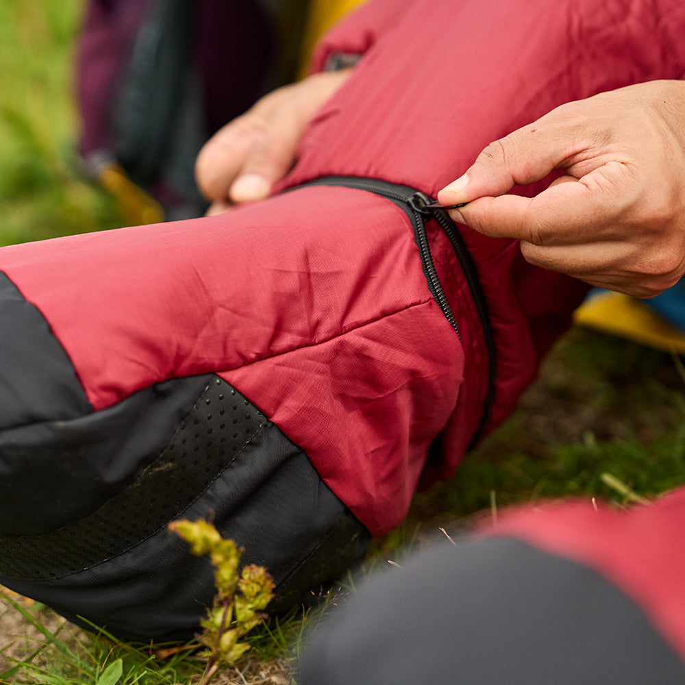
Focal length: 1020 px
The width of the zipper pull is 0.3in.
